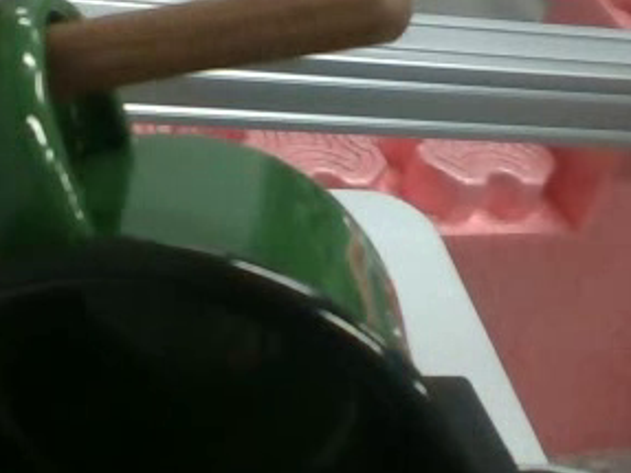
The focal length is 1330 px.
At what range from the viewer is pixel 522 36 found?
92.2 cm

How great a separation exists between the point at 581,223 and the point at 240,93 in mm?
420

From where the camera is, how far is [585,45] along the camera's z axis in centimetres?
94.0

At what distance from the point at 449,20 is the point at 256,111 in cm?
16.4

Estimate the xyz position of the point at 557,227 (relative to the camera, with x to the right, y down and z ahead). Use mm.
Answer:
(202, -8, 1144)

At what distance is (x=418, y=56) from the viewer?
2.840 ft

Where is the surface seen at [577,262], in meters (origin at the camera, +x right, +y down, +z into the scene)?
(0.224, 0.022, 1.179)

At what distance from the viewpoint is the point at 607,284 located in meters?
1.22

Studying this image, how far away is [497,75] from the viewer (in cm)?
89.0

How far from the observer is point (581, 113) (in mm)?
940

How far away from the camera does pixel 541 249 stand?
115.1cm

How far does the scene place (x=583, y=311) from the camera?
1.24 metres

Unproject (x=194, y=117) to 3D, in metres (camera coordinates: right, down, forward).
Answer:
(-0.076, -0.076, 0.838)

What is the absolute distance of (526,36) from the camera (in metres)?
0.92
